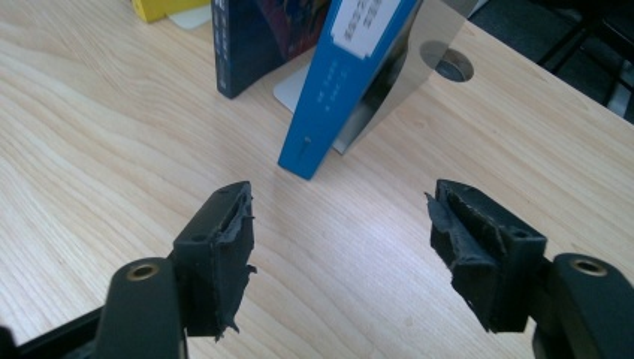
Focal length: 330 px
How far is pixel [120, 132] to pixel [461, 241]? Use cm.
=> about 24.1 centimetres
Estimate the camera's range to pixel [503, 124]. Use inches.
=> about 12.1 inches
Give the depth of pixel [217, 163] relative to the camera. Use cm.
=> about 23.7 centimetres
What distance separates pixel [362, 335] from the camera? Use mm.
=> about 200 millimetres
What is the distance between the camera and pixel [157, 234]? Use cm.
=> about 20.6 centimetres
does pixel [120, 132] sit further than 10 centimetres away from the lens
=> yes
